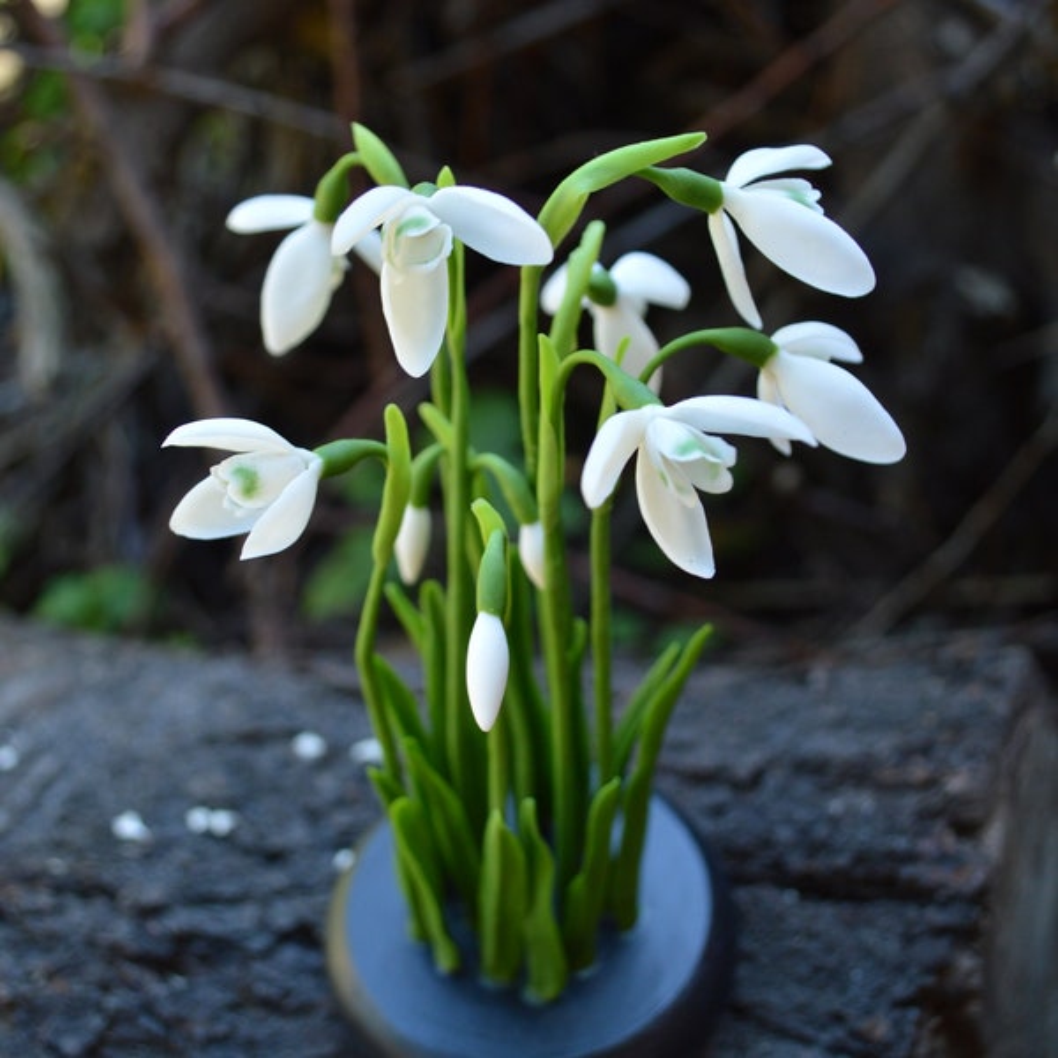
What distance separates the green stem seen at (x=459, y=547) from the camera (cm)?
The depth is 34.0 cm.
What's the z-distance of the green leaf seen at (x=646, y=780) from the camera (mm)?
Roughly 353 mm.
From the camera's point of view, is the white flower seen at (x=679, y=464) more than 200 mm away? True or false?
True.
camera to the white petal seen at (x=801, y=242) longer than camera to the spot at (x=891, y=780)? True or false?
False.
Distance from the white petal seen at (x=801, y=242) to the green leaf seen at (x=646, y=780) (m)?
Roughly 0.111 m.
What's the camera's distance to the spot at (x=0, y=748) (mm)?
The depth is 476 mm.
